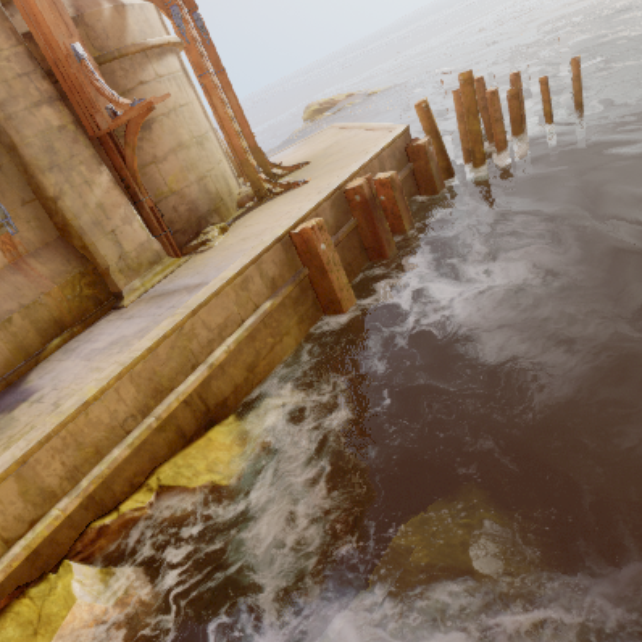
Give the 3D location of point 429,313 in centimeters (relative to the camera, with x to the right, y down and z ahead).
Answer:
(182, -10, 903)

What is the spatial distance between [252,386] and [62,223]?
3.88 metres

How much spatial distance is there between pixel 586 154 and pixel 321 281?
8.27 metres

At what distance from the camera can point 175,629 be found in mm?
5013

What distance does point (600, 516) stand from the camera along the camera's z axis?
15.5 feet

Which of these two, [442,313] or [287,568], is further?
[442,313]

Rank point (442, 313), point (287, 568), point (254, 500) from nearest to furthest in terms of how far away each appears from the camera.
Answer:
point (287, 568)
point (254, 500)
point (442, 313)

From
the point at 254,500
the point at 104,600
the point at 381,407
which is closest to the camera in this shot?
the point at 104,600

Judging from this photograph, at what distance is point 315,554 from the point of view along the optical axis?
548 centimetres

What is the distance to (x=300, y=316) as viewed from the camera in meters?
8.01

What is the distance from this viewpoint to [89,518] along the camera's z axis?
16.7ft

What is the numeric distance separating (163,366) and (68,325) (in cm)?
248

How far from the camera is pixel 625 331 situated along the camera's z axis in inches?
267

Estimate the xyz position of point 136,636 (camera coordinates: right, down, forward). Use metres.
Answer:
(-1.77, 3.01, 4.66)

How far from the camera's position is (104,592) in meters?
4.68

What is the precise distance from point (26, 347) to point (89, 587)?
146 inches

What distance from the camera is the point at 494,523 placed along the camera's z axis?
15.0 ft

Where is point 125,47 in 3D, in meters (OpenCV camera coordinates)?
(-3.27, -4.50, 8.47)

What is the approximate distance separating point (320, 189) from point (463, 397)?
4.50 m

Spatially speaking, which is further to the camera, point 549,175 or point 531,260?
point 549,175

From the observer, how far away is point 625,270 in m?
7.96

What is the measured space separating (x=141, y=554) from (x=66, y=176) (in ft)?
18.0
